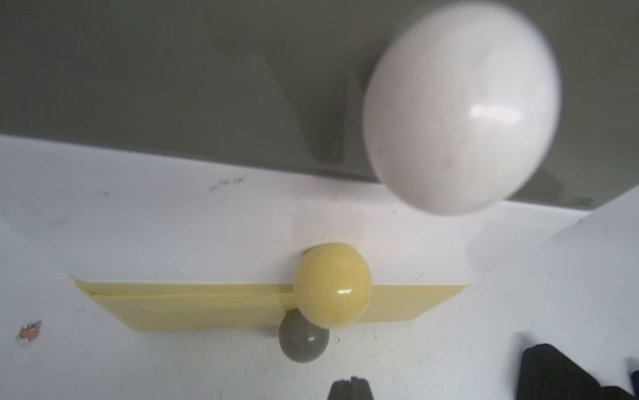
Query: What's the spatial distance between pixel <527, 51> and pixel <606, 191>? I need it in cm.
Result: roughly 8.8 centimetres
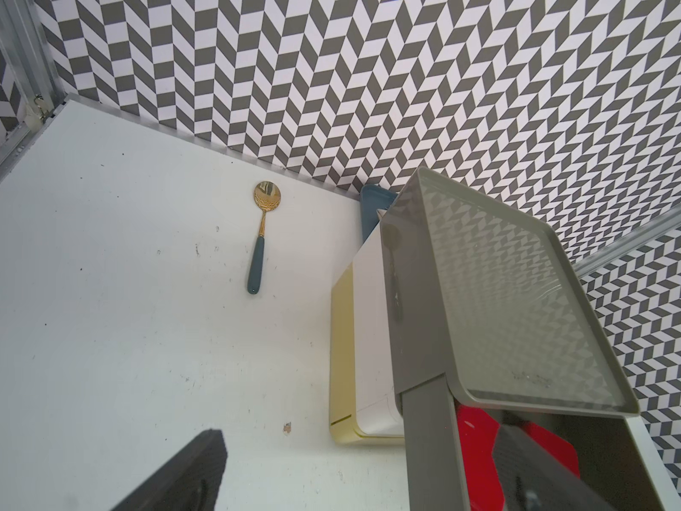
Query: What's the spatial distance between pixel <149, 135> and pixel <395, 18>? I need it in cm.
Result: roughly 39.1 centimetres
